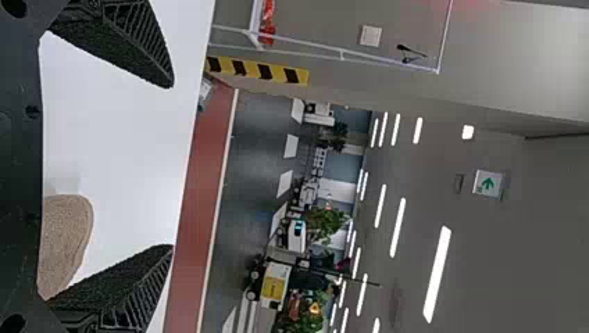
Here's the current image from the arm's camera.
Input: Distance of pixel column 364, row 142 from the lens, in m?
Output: Around 13.098 m
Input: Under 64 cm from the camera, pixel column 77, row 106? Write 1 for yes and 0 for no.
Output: 1
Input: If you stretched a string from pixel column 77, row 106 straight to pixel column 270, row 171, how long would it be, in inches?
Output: Around 204.1 in
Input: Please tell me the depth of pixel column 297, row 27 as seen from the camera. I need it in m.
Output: Around 2.024 m
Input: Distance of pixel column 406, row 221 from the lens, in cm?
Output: Around 582.4 cm
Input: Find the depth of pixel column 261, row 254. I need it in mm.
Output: Around 6241 mm
